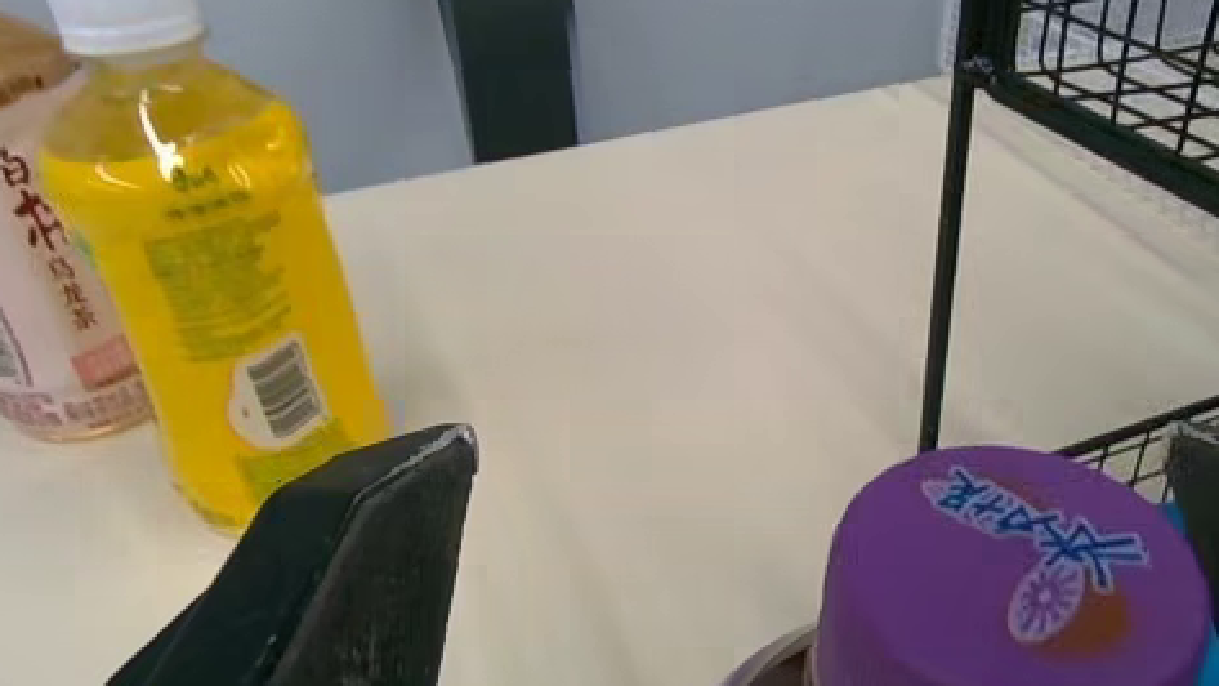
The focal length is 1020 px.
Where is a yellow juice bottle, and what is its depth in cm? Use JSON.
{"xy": [176, 166], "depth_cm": 23.5}
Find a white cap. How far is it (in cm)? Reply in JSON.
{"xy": [119, 3], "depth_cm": 22.5}
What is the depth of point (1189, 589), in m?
0.073
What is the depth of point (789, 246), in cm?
43.6
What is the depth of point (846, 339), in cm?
37.9
